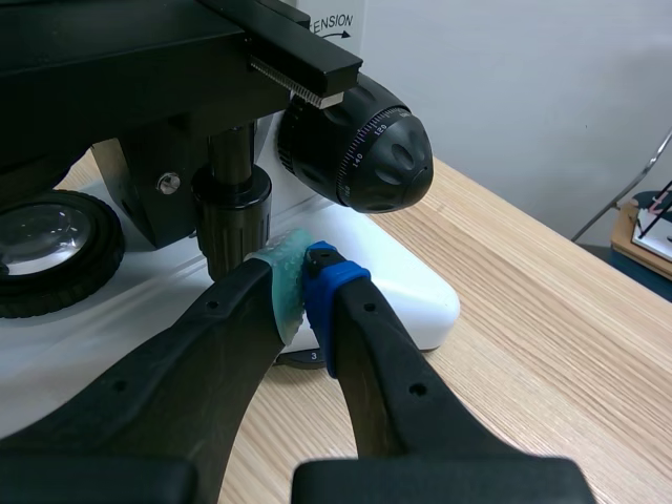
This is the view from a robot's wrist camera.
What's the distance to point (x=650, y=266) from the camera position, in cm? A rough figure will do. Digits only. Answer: 79
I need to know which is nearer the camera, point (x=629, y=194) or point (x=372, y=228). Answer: point (x=372, y=228)
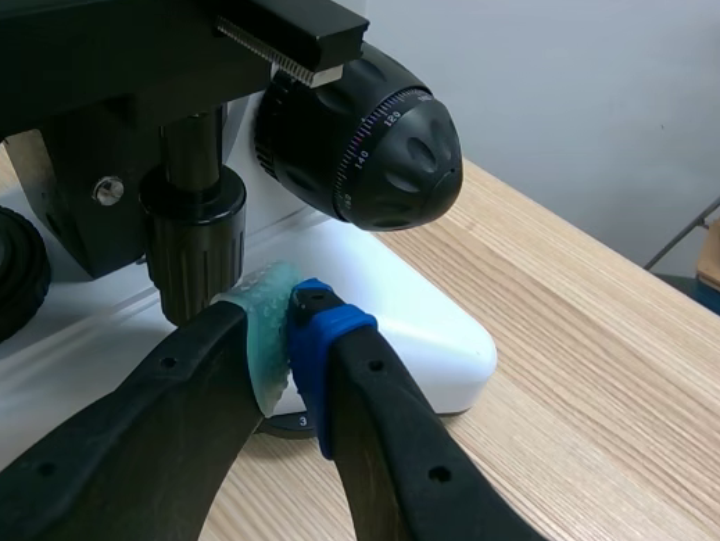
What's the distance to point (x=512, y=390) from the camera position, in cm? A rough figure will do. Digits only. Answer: 27
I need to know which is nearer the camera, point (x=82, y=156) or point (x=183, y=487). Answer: point (x=183, y=487)
